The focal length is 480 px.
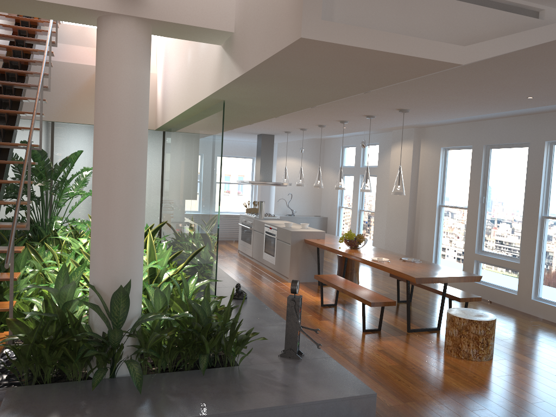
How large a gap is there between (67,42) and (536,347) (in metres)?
7.08

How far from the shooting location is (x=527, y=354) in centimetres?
492

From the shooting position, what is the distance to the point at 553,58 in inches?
123

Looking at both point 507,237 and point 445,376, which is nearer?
point 445,376

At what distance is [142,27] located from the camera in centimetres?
294

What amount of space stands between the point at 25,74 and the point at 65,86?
4.40ft

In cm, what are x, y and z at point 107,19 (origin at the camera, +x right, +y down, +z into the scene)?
(-102, -113, 288)

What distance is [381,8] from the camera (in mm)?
2347

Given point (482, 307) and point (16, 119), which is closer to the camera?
point (16, 119)

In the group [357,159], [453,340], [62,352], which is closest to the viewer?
[62,352]

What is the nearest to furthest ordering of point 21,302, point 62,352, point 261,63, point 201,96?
point 261,63, point 62,352, point 21,302, point 201,96

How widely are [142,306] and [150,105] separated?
4.10 meters

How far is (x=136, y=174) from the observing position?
299 cm

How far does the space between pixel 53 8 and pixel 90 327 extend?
194cm

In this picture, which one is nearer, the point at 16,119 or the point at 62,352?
the point at 62,352

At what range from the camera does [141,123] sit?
2995mm

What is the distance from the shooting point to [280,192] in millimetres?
12157

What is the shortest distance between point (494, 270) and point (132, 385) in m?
5.98

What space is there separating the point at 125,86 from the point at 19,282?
1.97 metres

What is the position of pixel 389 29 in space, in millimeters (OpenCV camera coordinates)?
(549, -881, 2371)

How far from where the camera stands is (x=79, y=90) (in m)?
6.71

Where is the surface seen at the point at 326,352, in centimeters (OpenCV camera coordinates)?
(47, 139, 467)

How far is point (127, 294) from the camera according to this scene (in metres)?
2.83
